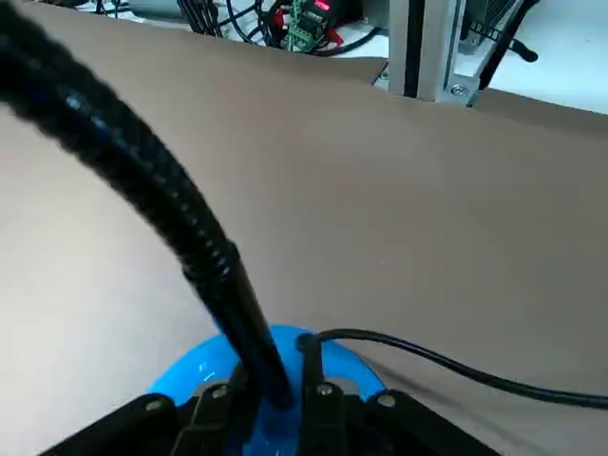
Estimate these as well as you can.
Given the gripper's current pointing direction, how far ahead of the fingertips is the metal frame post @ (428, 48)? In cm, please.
11.2 cm.
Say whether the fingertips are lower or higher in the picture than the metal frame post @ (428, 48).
Lower.
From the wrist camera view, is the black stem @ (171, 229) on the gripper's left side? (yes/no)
Yes.
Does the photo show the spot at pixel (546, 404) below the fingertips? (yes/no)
Yes.
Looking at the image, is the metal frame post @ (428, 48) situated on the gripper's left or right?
Right.
